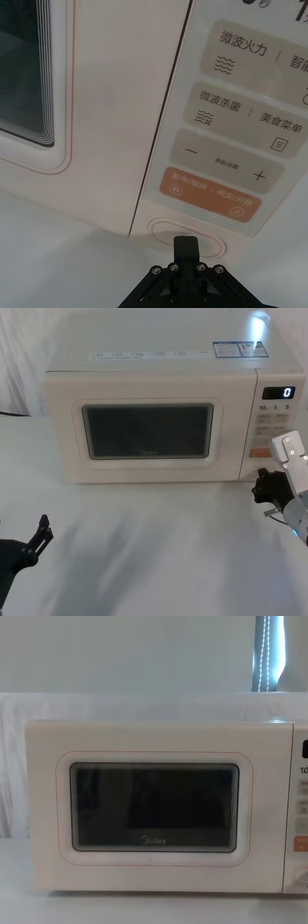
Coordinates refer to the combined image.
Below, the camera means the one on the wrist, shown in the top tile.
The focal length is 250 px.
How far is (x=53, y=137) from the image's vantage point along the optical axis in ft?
0.541

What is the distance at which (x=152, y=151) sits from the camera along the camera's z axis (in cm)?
14.3

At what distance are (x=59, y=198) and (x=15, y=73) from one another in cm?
9.4

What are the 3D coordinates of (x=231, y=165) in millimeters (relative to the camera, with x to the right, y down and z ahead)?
(41, 6, 133)

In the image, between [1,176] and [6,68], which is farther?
[1,176]

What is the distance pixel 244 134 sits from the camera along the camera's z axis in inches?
4.75

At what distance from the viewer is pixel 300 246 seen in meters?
0.250

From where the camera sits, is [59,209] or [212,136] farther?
[59,209]

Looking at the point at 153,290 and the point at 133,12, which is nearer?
the point at 133,12

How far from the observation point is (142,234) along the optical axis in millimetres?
191

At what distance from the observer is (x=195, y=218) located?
163 millimetres

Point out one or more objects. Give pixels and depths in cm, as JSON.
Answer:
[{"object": "orange key", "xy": [209, 194], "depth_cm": 14.8}, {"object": "button", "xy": [189, 233], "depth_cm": 17.3}]

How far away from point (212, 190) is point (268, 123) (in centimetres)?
5.2

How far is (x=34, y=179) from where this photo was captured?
7.64 inches

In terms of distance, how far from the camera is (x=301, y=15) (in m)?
0.088

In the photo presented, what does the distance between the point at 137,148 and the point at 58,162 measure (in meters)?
0.062

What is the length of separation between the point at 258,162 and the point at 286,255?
0.543 feet

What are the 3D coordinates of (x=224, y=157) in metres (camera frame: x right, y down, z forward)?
(0.037, 0.002, 0.131)
